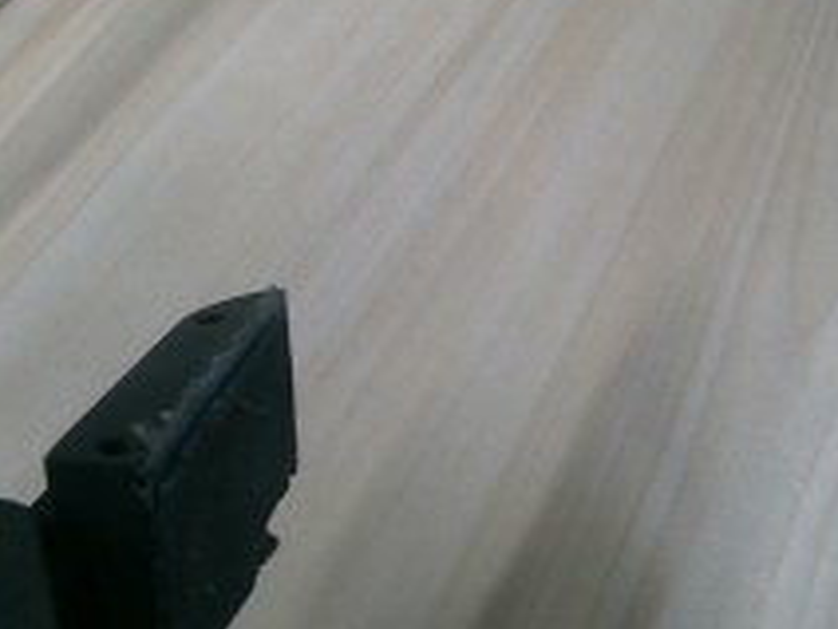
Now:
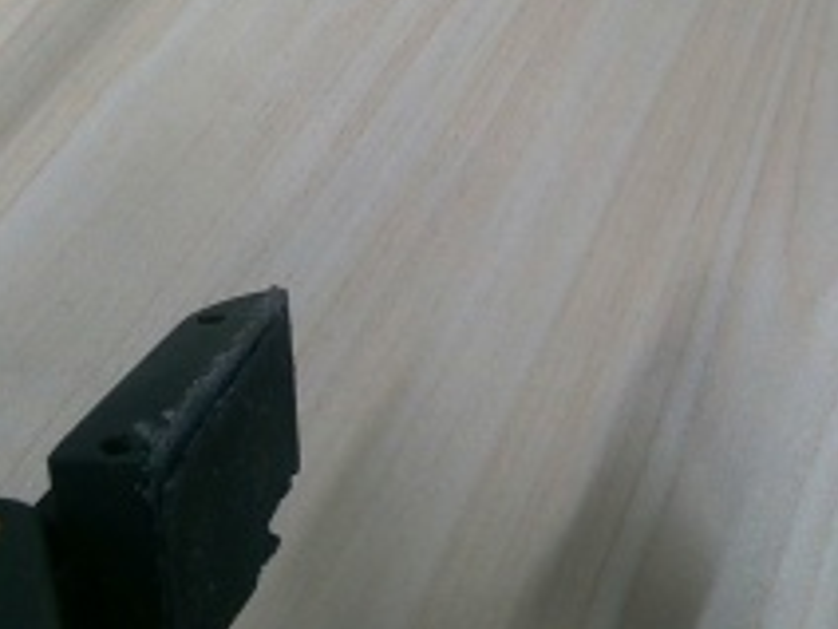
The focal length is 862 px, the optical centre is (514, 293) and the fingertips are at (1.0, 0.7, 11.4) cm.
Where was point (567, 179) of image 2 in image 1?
[584, 210]
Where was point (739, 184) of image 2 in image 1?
[745, 219]
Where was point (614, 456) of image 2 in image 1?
[623, 467]
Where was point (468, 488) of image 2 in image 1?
[486, 493]
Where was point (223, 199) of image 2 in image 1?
[265, 219]
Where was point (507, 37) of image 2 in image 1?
[532, 76]
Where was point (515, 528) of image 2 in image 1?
[529, 531]
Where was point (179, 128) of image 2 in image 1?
[227, 151]
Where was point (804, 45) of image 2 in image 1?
[809, 91]
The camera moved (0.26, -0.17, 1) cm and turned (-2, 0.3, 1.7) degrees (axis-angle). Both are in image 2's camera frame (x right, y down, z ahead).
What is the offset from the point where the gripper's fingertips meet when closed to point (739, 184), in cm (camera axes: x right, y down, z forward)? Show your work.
Match in image 1: (745, 219)
Lens distortion: small
Without the rotation = (745, 219) rotated by (2, -0.3, -1.7) degrees = (738, 182)
Shift in y = 182 - 184 = -2 px, too small to triangulate
Estimated depth ≈ 15.4 cm
Right of the camera = (x - centre x) · depth / focal length = (739 - 514) · 15.4 / 862 = 4.0 cm
Down from the camera = (y - centre y) · depth / focal length = (184 - 293) · 15.4 / 862 = -1.9 cm
From the fingertips = (right, down, depth) - fingertips = (4.0, -1.9, 15.4) - (1.0, 0.7, 11.4) = (3.0, -2.6, 4.0) cm
Would the fingertips close on that exact spot? no
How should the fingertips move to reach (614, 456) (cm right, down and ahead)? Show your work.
Match in image 1: (623, 467)
Lens distortion: small
Without the rotation = (623, 467) rotated by (2, -0.3, -1.7) degrees = (622, 433)
Shift in y = 433 - 456 = -23 px
Pixels from centre = 433 - 293 = 140 px
Depth = (focal length · move down - pixels from centre · move ahead) / shift = (862 · (-0.17) - 140 · 1) / (-23) = (-146.54 - 140) / (-23) = -286.54 / (-23) = 12.5 cm
Right of the camera = (x - centre x) · depth / focal length = (614 - 514) · 12.5 / 862 = 1.5 cm
Down from the camera = (y - centre y) · depth / focal length = (456 - 293) · 12.5 / 862 = 2.4 cm
From the fingertips = (right, down, depth) - fingertips = (1.5, 2.4, 12.5) - (1.0, 0.7, 11.4) = (0.5, 1.7, 1.1) cm
Would the fingertips close on that exact spot? no
